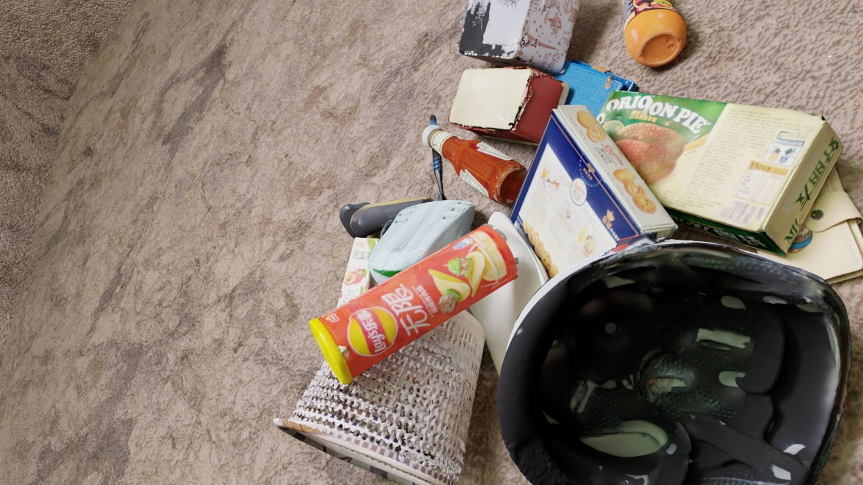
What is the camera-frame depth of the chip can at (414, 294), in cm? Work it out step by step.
Edges: (323, 355), (510, 251)
Real span parallel to the image plane ≈ 21.9 cm
Apparent span = √((510 - 323)² + (355 - 251)²) = 214 px
Focal length ≈ 620 px
Depth = focal length × real span / apparent span = 620 × 21.9 / 214 = 63.4 cm
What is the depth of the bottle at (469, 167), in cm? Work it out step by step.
Edges: (423, 131), (519, 190)
Real span parallel to the image plane ≈ 15.7 cm
Apparent span = √((519 - 423)² + (190 - 131)²) = 113 px
Depth = focal length × real span / apparent span = 620 × 15.7 / 113 = 86.1 cm
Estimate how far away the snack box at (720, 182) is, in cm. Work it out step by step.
Edges: (597, 116), (824, 182)
Real span parallel to the image plane ≈ 23.7 cm
Apparent span = √((824 - 597)² + (182 - 116)²) = 236 px
Depth = focal length × real span / apparent span = 620 × 23.7 / 236 = 62.3 cm
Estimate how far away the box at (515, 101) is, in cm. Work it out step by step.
Edges: (463, 71), (564, 103)
Real span parallel to the image plane ≈ 13.8 cm
Apparent span = √((564 - 463)² + (103 - 71)²) = 106 px
Depth = focal length × real span / apparent span = 620 × 13.8 / 106 = 80.7 cm
